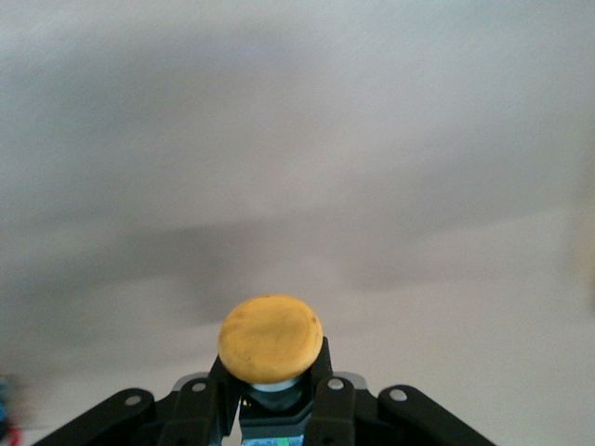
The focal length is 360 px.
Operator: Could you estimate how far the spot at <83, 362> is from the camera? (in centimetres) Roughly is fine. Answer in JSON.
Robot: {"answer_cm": 29}
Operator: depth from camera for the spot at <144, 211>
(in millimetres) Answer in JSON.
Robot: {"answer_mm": 231}
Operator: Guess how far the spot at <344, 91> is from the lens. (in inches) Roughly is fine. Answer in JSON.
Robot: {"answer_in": 8}
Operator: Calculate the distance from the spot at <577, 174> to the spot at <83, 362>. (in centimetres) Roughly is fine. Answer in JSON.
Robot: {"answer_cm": 40}
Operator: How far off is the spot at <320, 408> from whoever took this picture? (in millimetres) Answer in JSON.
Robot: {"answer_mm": 102}
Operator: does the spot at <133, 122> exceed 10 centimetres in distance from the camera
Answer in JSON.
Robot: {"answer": true}
